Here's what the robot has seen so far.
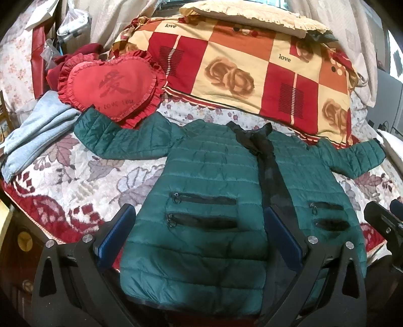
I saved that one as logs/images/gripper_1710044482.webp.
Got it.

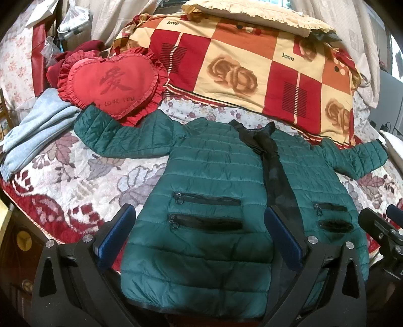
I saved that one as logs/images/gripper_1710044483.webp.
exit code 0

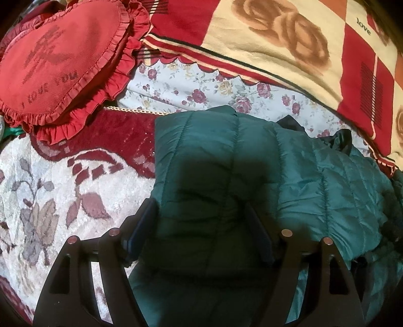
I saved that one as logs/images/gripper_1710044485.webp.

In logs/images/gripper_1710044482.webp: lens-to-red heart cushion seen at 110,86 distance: 44.9 centimeters
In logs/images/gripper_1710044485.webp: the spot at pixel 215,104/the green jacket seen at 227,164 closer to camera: the green jacket seen at 227,164
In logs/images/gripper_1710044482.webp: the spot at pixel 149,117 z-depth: 45.1 centimeters
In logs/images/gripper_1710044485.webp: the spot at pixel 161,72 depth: 23.1 centimeters
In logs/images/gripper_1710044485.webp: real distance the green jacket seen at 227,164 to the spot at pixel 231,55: 19.7 centimeters
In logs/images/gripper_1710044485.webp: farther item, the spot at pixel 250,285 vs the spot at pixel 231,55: the spot at pixel 231,55
